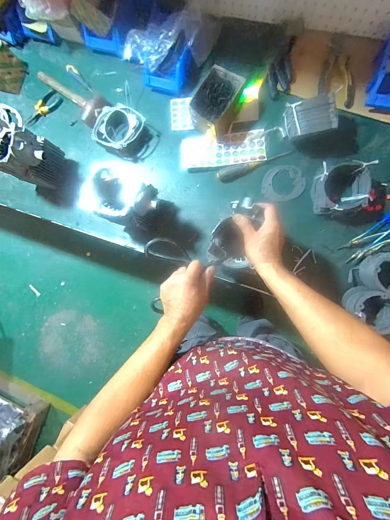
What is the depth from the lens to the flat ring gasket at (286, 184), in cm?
68.5
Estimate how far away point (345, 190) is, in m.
0.586
